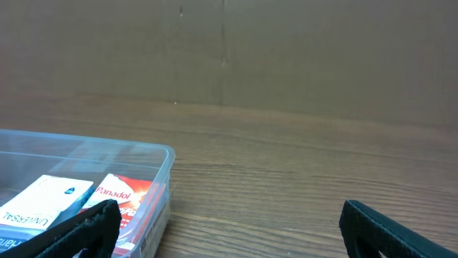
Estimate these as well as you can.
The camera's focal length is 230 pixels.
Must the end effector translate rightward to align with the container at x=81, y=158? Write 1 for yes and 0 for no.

0

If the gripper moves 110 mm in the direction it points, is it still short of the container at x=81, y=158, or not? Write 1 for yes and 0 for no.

1

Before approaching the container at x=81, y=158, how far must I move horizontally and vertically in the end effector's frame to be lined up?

left: 189 mm, down: 89 mm

